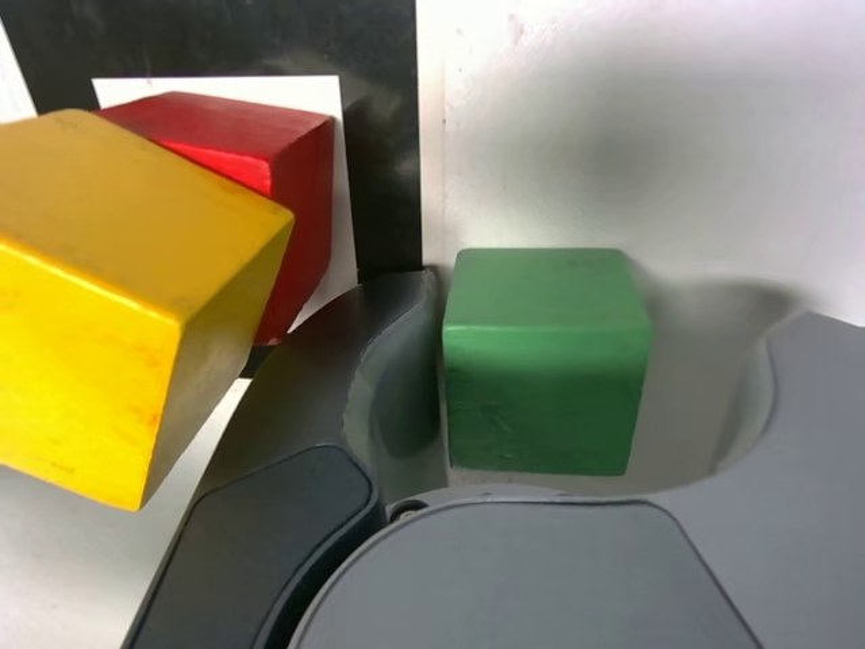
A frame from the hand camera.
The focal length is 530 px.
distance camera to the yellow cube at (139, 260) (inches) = 2.6
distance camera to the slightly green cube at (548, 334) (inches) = 4.0
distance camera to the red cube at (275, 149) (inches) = 3.8
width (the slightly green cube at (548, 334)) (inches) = 1.5
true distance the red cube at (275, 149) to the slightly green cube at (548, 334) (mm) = 61
